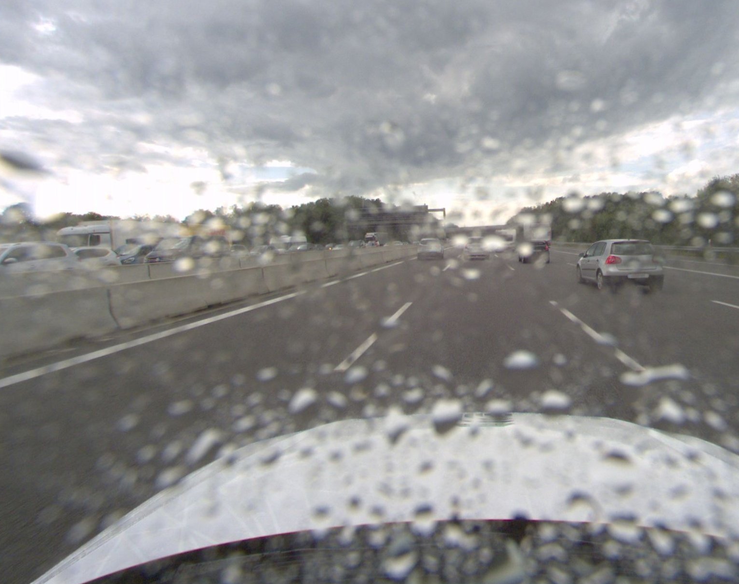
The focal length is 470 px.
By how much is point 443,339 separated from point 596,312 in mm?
3602

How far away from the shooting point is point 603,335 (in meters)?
6.78

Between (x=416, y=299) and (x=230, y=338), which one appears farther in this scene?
(x=416, y=299)

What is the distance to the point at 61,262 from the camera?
17.1m

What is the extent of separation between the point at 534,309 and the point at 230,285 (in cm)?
811

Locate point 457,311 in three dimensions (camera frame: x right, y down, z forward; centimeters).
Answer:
(192, 41, 986)

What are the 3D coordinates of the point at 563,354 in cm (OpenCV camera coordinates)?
(255, 83, 584)

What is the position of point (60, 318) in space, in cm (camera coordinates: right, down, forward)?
(-466, 33, 860)

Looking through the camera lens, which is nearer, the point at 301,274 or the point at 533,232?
the point at 301,274

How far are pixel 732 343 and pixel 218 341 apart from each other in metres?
7.55

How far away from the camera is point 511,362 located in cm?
557

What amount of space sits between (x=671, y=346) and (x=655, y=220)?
225 feet

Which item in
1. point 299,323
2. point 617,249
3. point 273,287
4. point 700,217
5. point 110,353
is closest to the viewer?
point 110,353

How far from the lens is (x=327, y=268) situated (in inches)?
840

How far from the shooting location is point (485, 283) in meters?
15.7

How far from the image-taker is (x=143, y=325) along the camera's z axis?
10207mm

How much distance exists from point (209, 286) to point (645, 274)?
10684 millimetres

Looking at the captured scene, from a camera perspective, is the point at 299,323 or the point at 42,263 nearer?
the point at 299,323

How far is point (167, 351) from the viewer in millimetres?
7606

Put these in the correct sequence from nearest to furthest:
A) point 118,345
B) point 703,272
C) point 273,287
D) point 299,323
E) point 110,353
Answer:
point 110,353, point 118,345, point 299,323, point 273,287, point 703,272

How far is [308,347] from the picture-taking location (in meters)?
7.19

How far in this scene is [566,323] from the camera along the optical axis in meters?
7.91

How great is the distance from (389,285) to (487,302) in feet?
18.2
